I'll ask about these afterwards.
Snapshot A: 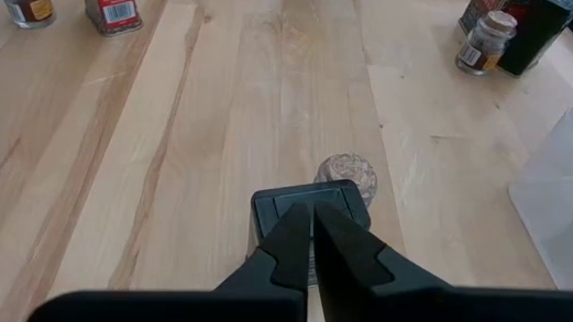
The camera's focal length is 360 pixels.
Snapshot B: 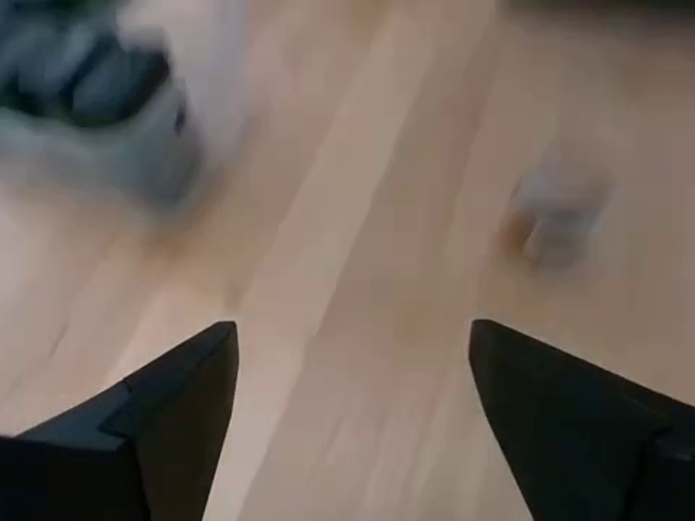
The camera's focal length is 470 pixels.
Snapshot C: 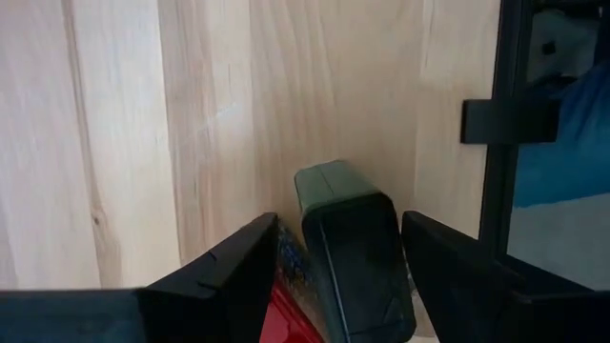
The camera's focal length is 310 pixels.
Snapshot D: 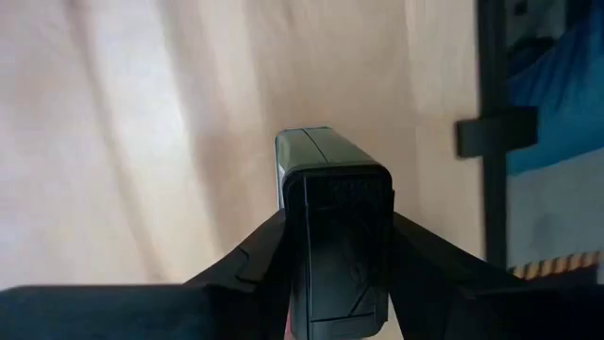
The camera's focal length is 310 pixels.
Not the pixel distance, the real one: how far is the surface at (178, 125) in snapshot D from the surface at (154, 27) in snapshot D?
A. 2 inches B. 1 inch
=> A
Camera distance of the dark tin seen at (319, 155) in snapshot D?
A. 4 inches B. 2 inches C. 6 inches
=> A
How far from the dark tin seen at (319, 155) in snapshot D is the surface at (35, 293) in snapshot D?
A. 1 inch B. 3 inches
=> B
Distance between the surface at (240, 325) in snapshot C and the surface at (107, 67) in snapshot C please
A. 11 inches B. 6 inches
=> B
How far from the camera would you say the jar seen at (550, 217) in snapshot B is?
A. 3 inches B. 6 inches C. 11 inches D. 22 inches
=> C
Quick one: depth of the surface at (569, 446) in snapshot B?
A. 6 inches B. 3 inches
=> B
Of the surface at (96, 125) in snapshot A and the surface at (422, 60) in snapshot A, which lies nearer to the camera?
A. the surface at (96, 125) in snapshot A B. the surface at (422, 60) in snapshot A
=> A
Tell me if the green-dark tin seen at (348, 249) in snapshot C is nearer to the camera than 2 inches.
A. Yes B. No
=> B
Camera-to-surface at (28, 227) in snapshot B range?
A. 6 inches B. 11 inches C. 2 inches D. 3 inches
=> B
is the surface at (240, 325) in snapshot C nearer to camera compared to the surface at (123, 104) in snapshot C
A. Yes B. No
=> A
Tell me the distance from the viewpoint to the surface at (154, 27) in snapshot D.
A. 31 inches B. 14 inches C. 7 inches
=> C
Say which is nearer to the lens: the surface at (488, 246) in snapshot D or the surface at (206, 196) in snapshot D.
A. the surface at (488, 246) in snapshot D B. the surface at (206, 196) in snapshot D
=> B
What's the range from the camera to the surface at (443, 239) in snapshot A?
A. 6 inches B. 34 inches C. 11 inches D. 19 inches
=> C
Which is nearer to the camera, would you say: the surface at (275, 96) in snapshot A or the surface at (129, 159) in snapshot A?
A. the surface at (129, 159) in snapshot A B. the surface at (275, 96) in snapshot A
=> A
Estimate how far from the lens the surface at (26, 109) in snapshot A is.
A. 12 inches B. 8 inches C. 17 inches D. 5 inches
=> A
